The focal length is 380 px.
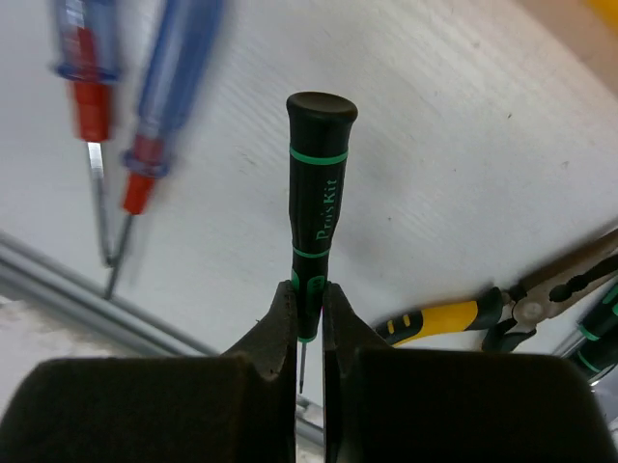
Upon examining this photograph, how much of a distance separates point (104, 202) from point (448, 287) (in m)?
0.177

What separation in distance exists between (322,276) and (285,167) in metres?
0.064

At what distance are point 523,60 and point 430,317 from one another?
0.123m

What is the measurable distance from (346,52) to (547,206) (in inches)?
4.43

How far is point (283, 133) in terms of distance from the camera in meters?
0.164

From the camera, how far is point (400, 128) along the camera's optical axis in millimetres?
159

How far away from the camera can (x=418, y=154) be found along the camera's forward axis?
0.537ft

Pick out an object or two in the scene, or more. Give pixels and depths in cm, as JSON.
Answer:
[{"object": "slim black green-banded driver", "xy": [314, 222], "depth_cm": 11.0}]

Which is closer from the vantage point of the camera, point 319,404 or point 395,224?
point 395,224

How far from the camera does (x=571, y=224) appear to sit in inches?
6.82

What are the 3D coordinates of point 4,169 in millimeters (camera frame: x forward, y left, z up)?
(182, 150, 32)

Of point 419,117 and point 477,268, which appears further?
point 477,268

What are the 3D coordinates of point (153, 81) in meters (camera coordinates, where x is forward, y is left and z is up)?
(0.146, 0.062, 0.059)

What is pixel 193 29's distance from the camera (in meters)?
0.137

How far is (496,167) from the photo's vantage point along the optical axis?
16.4 centimetres

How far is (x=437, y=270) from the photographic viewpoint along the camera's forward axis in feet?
0.626

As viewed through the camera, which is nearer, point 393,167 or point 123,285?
point 393,167

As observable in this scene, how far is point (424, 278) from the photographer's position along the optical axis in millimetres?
194
